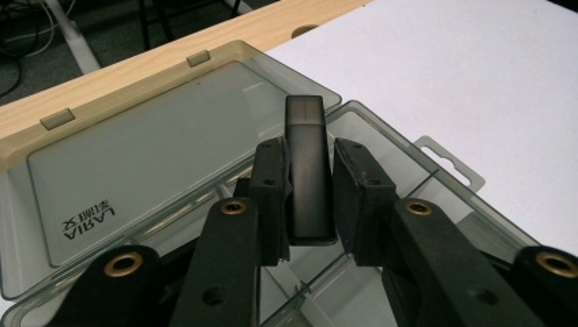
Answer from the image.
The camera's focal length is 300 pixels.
1. Between the point at 483,165 and the point at 308,211, which is at greater depth?
The point at 483,165 is further.
2. Need the farther of the point at 248,70 and the point at 100,209 from the camera.
The farther one is the point at 248,70.
3. the point at 520,71 or the point at 30,87 nearer to camera
Pretty sure it's the point at 520,71.
4. depth of the point at 323,297
0.154 meters from the camera.
5. Next, the distance between the point at 323,297 and the point at 483,165.
They're about 0.148 meters apart.
